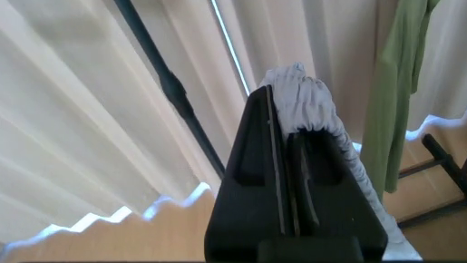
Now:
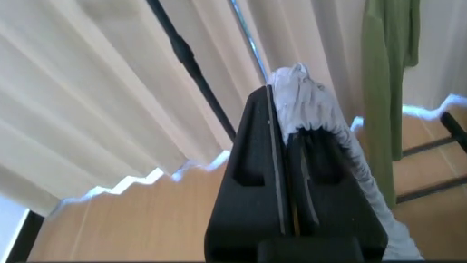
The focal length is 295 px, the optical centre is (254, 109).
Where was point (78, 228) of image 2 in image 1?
out of view
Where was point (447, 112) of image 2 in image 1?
[428, 133]
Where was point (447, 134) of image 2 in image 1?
[430, 157]
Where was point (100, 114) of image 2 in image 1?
[57, 149]
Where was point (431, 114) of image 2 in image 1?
[412, 135]
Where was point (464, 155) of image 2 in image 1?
[449, 179]
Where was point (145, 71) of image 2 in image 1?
[114, 101]
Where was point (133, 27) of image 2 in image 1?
[102, 53]
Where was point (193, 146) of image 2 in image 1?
[167, 178]
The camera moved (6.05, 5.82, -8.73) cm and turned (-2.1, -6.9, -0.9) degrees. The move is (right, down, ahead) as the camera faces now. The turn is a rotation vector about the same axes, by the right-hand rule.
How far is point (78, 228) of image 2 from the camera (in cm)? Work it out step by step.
In image 1: out of view, so can't triangulate
Depth by eye ≈ 145.6 cm
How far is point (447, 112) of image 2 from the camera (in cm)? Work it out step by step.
In image 1: (428, 133)
Lens distortion: small
With the camera's turn undone = (428, 133) rotated by (2.1, 6.9, 0.9) degrees = (479, 127)
Shift in x = 479 − 447 = 32 px
Pixels from centre = 479 − 254 = 225 px
Depth = (focal length × move right − pixels from centre × move ahead) / shift = (295 × 6.05 − 225 × (-8.73)) / 32 = (1784.75 − (-1964.25)) / 32 = 3749 / 32 = 117.2 cm
